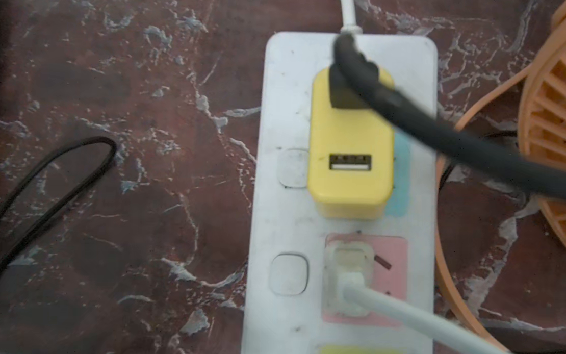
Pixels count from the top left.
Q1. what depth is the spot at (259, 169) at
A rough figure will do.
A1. 15cm

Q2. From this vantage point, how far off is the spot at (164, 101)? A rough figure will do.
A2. 20cm

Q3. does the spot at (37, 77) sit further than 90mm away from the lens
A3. Yes

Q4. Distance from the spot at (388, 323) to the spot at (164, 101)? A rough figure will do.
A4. 16cm

